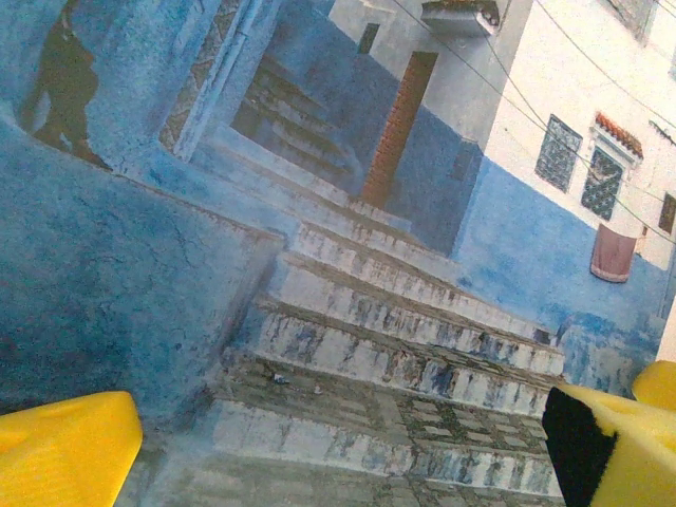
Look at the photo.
1. For this image, is the surface at (417, 407) less than 300 mm away from the camera?
yes
2. If I drew a straight line from the surface at (619, 171) to the surface at (417, 407), how long would it be? Reply in plain English.
About 112 mm.
3. which is nearer, the surface at (301, 298) or the surface at (617, 455)
Reply in plain English.
It's the surface at (617, 455).
4. Depth-wise, which is further back, the surface at (619, 171) or the surface at (657, 421)? Reply in plain English.
The surface at (619, 171) is more distant.
5. The surface at (139, 396) and the surface at (317, 73): distance? Reply in plain English.
About 87 mm.
6. In the actual world, the surface at (617, 455) is how far from the surface at (301, 298)? Reply in plain English.
Just about 70 mm.
7. What depth would a depth sensor at the camera report for the surface at (317, 73)? Reply in plain English.
Estimated at 102 mm.
